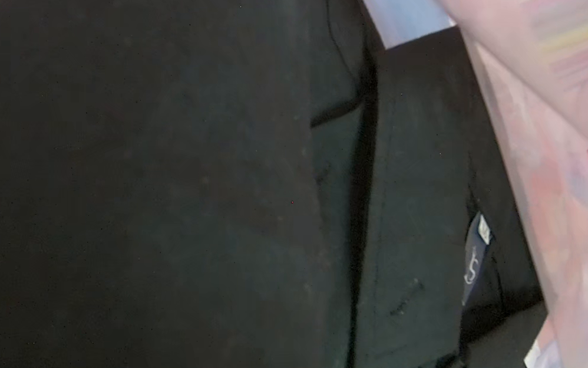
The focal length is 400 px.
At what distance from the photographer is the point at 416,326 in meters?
0.144

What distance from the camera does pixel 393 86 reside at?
0.144 metres

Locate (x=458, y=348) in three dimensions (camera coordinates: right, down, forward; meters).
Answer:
(0.066, 0.063, 0.163)

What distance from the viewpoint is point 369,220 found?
129mm

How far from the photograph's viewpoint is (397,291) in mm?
137

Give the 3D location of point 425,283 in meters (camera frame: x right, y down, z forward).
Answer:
(0.048, 0.034, 0.148)

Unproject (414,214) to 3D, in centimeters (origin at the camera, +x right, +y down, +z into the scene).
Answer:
(4.3, 1.0, 14.4)

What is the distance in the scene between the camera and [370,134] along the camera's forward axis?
135mm

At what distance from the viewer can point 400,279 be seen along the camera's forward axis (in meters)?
0.138

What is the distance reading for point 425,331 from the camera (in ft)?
0.485

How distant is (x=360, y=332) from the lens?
0.123m

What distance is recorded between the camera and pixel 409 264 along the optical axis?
142 millimetres
